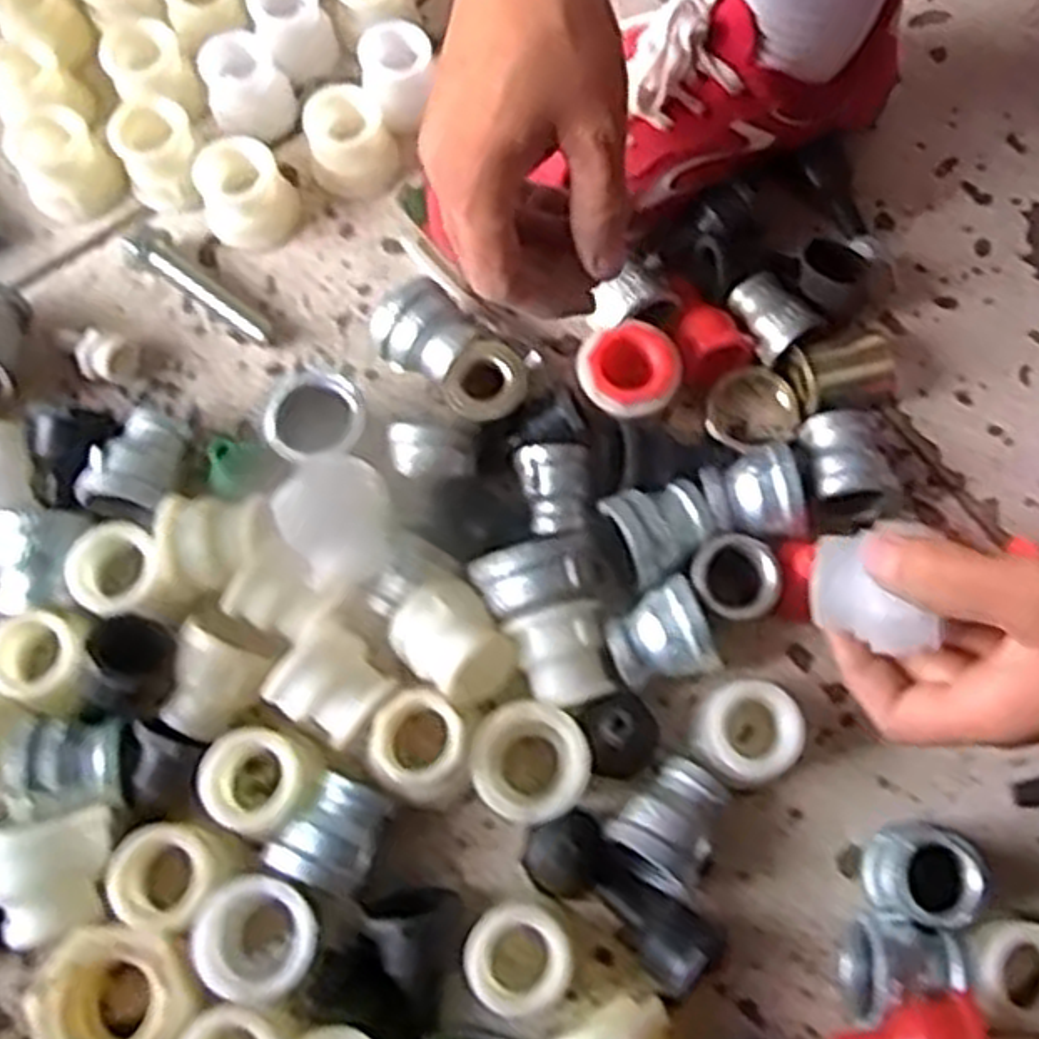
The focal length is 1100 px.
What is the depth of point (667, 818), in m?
0.414
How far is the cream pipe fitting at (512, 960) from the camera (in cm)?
41.1
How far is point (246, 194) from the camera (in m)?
0.495
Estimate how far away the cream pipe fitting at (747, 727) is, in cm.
44.0
